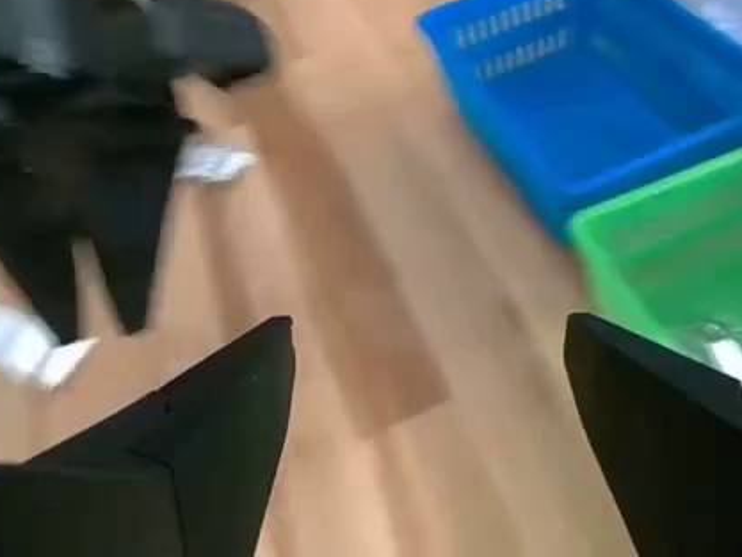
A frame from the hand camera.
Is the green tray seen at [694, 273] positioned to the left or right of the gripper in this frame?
Right.
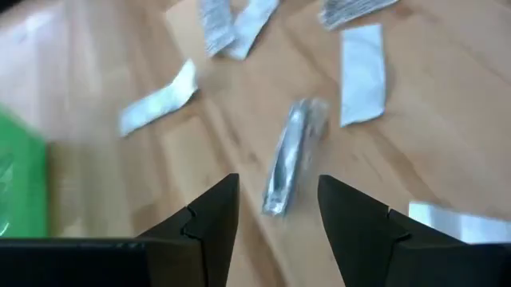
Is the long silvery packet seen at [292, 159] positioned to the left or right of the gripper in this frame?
Right.
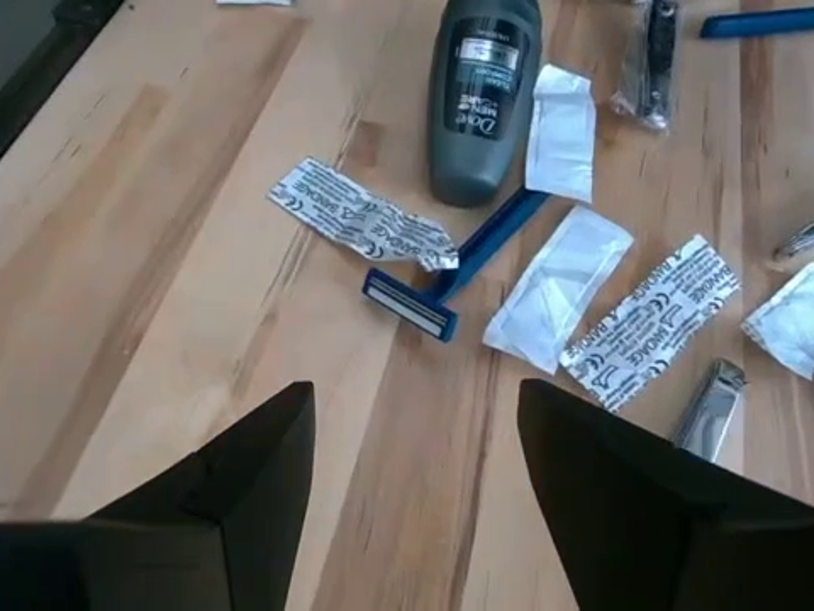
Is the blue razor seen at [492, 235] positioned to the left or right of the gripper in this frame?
Right.
